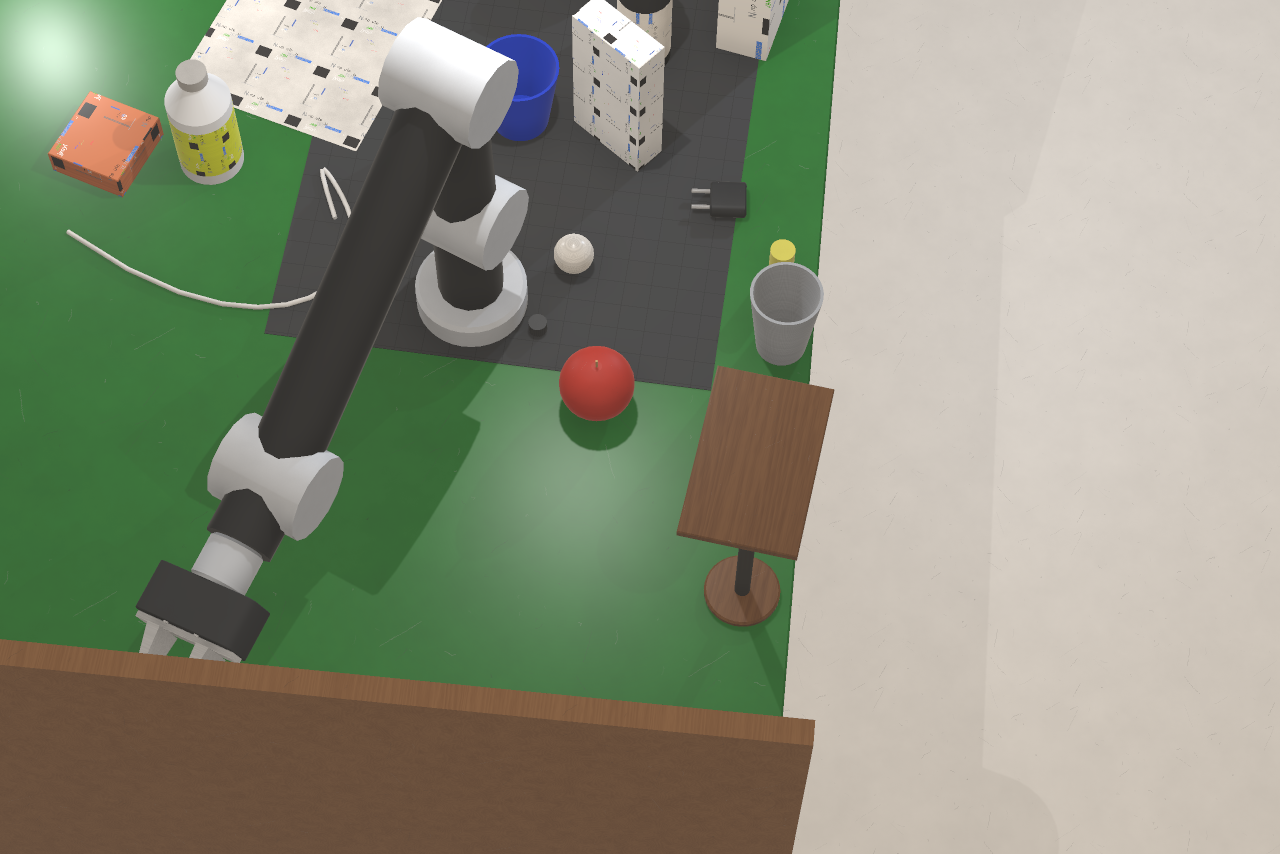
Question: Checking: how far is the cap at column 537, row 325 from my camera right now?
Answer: The cap at column 537, row 325 is at a depth of 2.47 metres.

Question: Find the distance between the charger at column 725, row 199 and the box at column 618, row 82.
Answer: Taking depth into account, the charger at column 725, row 199 and the box at column 618, row 82 are 0.17 metres apart.

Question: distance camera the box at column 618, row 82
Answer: The image puts the box at column 618, row 82 at a depth of 2.47 metres.

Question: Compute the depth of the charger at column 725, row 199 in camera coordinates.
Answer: The range from the camera to the charger at column 725, row 199 is 2.54 metres.

